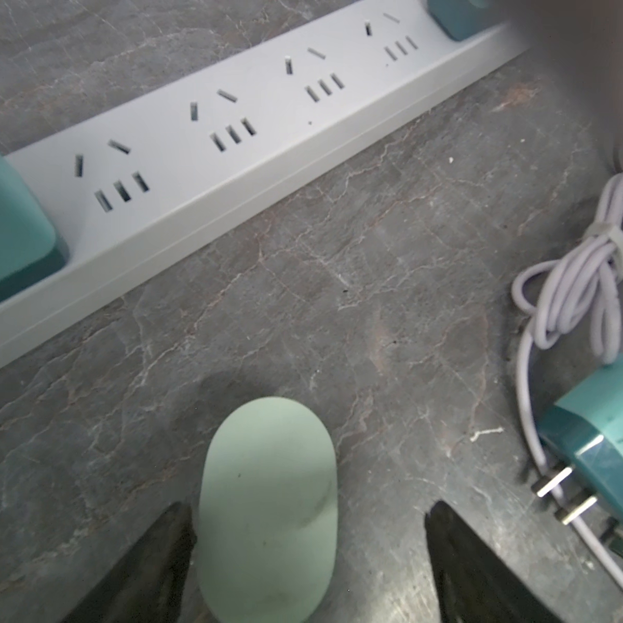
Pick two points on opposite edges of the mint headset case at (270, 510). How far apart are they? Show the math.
Physical span: about 4.0 cm
Opposite edges: (196, 507), (338, 513)
Span in the image = sqrt((338 - 196)^2 + (513 - 507)^2) = 142 px
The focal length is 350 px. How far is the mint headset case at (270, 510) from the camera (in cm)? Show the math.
Depth = focal length * physical span / span in the image = 350 * 4.0 / 142 = 9.9 cm
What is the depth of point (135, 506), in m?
0.12
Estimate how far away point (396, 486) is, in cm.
13.1
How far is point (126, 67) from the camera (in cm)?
16.0
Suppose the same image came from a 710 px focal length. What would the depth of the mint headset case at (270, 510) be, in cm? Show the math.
Depth = focal length * physical span / span in the image = 710 * 4.0 / 142 = 20.0 cm
